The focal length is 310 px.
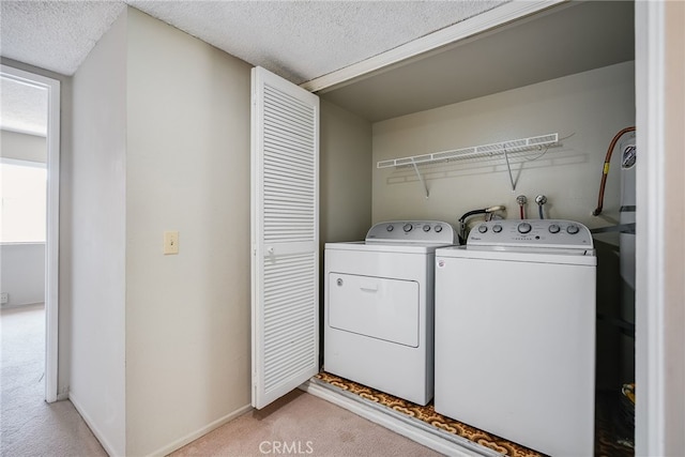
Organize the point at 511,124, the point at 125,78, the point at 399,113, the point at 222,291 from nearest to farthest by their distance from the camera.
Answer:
the point at 125,78 → the point at 222,291 → the point at 511,124 → the point at 399,113

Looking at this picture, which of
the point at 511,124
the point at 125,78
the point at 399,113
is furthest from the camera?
the point at 399,113

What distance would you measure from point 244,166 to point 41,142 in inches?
158

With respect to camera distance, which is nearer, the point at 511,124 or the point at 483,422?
the point at 483,422

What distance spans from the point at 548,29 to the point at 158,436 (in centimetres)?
282

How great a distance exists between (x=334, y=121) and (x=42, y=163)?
4098mm

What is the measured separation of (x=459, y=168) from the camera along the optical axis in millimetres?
2496

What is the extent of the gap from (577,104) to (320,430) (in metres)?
2.58

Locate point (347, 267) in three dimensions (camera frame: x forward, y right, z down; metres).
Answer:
(2.16, 0.03, 0.27)

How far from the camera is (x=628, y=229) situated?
64.5 inches

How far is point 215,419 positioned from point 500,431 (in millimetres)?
1551

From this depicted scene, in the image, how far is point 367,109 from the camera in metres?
2.69

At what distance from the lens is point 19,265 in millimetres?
4402

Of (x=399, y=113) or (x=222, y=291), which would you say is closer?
(x=222, y=291)

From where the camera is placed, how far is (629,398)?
56.9 inches

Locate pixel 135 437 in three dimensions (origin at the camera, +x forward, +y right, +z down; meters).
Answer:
(1.47, -0.98, 0.99)

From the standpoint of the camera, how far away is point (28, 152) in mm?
3945

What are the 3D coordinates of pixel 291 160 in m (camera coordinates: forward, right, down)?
(2.02, -0.33, -0.45)

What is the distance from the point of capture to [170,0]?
4.61 ft

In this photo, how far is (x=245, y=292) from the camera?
6.40 feet

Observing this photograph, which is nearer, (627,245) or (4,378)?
(627,245)

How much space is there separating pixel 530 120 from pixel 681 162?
1531mm

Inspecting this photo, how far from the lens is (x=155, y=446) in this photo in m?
1.53
